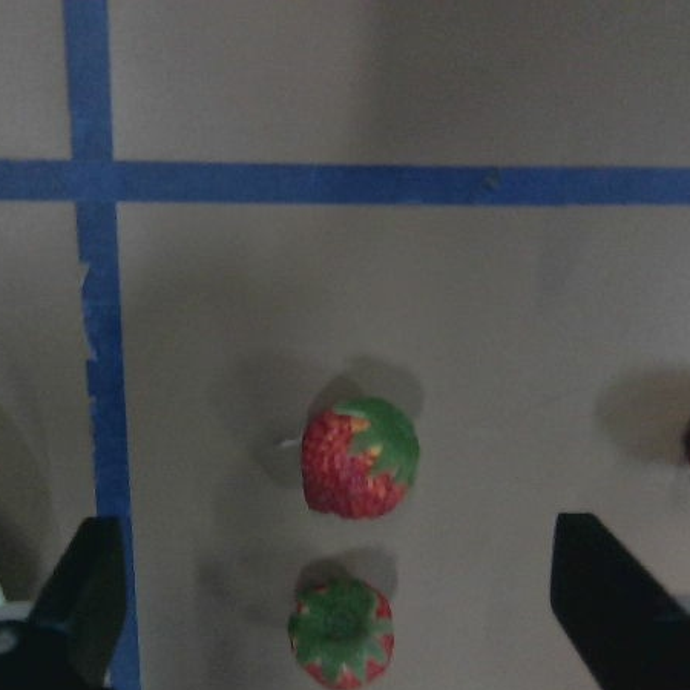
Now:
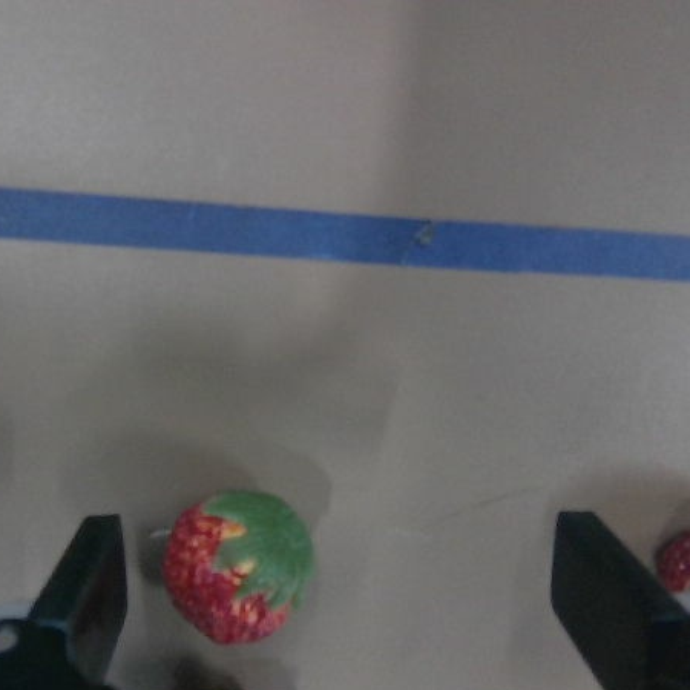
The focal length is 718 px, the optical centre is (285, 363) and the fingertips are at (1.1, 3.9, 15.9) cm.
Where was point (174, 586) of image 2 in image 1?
[318, 473]
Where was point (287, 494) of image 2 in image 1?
[392, 399]
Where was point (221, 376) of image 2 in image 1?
[338, 304]
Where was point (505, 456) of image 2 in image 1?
[560, 361]
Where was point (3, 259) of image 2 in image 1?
[170, 220]
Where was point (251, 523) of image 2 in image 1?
[374, 419]
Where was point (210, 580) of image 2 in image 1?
[348, 464]
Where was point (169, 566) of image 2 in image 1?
[310, 458]
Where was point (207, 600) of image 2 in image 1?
[346, 480]
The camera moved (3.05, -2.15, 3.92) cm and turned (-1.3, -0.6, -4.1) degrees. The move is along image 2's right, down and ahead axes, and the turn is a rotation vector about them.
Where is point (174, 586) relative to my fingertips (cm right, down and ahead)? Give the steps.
Same point in image 1: (318, 473)
Lens distortion: small
Without the rotation = (318, 473) rotated by (1.3, 0.6, 4.1) degrees = (318, 459)
Parallax in x = 318 - 174 = 144 px
Pixels from centre = 318 - 285 = 33 px
Depth = (focal length * move right - pixels from centre * move ahead) / parallax = (718 * 3.05 - 33 * 3.92) / 144 = (2189.9 - 129.36) / 144 = 2060.54 / 144 = 14.3 cm
Right of the camera = (x - centre x) * depth / focal length = (174 - 285) * 14.3 / 718 = -2.2 cm
Down from the camera = (y - centre y) * depth / focal length = (586 - 363) * 14.3 / 718 = 4.4 cm
Offset = (right, down, depth) - fingertips = (-2.2, 4.4, 14.3) - (1.1, 3.9, 15.9) = (-3.3, 0.5, -1.6) cm
Between the fingers? maybe
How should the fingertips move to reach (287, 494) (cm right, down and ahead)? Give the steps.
Same point in image 1: (392, 399)
Lens distortion: small
Without the rotation = (392, 399) rotated by (1.3, 0.6, 4.1) degrees = (397, 391)
Parallax in x = 397 - 287 = 110 px
Pixels from centre = 397 - 285 = 112 px
Depth = (focal length * move right - pixels from centre * move ahead) / parallax = (718 * 3.05 - 112 * 3.92) / 110 = (2189.9 - 439.04) / 110 = 1750.86 / 110 = 15.9 cm
Right of the camera = (x - centre x) * depth / focal length = (287 - 285) * 15.9 / 718 = 0.0 cm
Down from the camera = (y - centre y) * depth / focal length = (494 - 363) * 15.9 / 718 = 2.9 cm
Offset = (right, down, depth) - fingertips = (0.0, 2.9, 15.9) - (1.1, 3.9, 15.9) = (-1.1, -1.0, 0.0) cm
Between the fingers? yes
